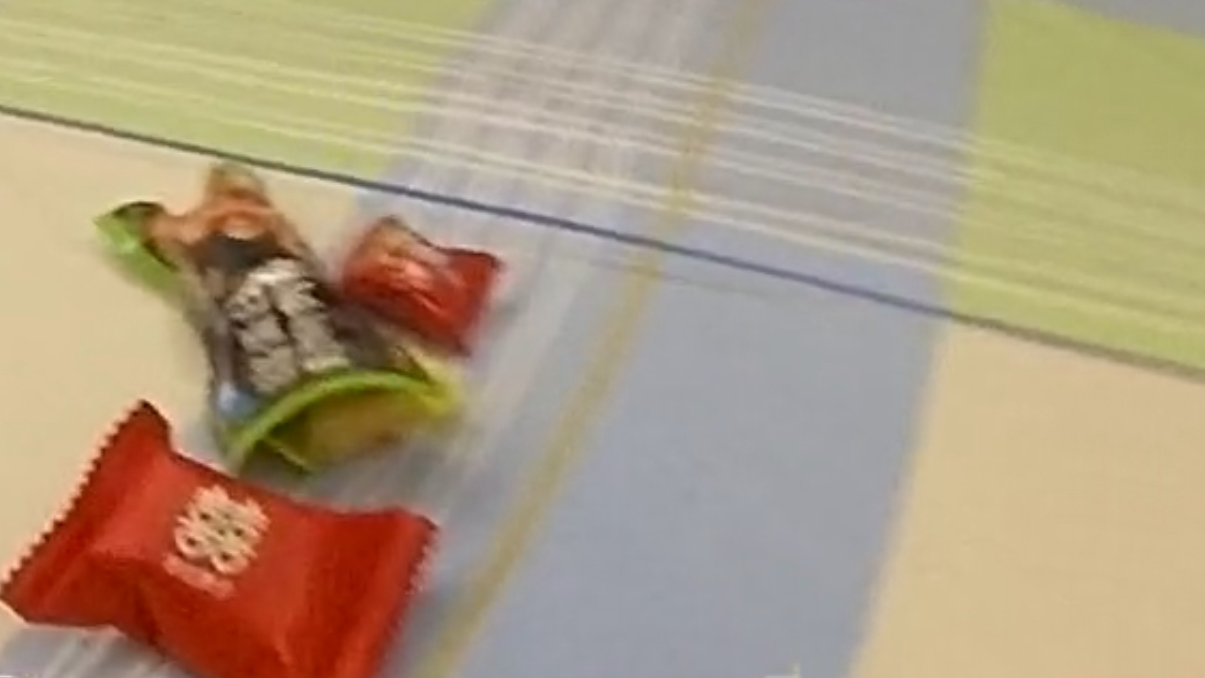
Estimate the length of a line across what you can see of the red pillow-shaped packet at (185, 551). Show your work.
Physical span: about 6.4 cm
Endpoints: (70, 499), (392, 645)
Span in the image = sqrt((392 - 70)^2 + (645 - 499)^2) = 354 px
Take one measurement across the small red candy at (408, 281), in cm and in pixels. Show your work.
Physical span: about 3.6 cm
Endpoints: (341, 256), (489, 312)
Span in the image = sqrt((489 - 341)^2 + (312 - 256)^2) = 158 px
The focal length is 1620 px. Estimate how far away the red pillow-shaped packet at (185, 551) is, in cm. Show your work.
Distance from the camera = focal length * physical span / span in the image = 1620 * 6.4 / 354 = 29.3 cm
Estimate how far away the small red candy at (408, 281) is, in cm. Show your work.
Distance from the camera = focal length * physical span / span in the image = 1620 * 3.6 / 158 = 36.9 cm
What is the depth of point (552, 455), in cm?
33.3
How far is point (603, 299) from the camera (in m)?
0.37
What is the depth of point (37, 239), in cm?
40.1
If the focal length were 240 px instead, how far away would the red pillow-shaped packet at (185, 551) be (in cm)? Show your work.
Distance from the camera = focal length * physical span / span in the image = 240 * 6.4 / 354 = 4.3 cm
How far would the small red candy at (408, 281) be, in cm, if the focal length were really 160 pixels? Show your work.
Distance from the camera = focal length * physical span / span in the image = 160 * 3.6 / 158 = 3.6 cm
